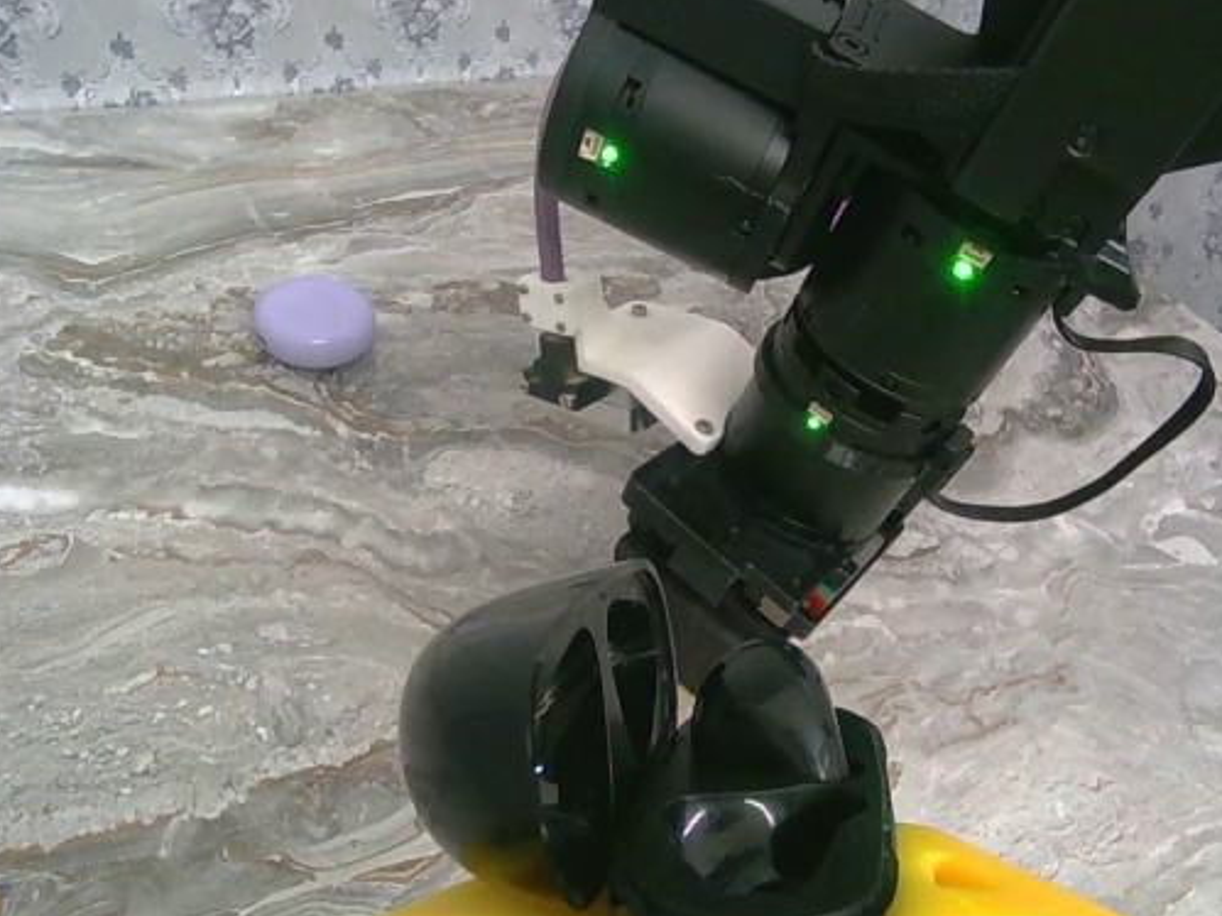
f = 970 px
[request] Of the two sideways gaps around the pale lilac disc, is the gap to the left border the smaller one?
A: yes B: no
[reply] A
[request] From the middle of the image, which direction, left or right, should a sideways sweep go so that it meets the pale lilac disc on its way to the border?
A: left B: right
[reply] A
